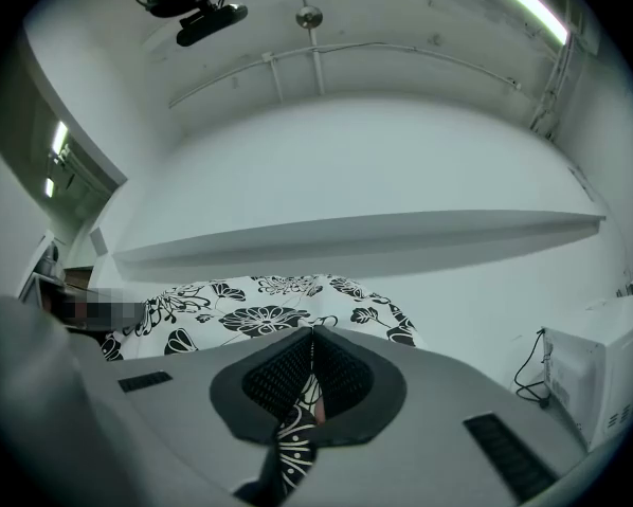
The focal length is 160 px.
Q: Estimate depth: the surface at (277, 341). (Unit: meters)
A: Roughly 0.085 meters.
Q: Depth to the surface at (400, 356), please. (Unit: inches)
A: It's 2.6 inches away.
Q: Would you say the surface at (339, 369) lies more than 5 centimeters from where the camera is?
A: Yes.
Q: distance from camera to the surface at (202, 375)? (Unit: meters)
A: Its depth is about 0.047 meters.
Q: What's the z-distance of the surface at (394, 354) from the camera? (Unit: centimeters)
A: About 6.8 centimeters.
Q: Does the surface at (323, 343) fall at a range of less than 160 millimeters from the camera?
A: Yes.
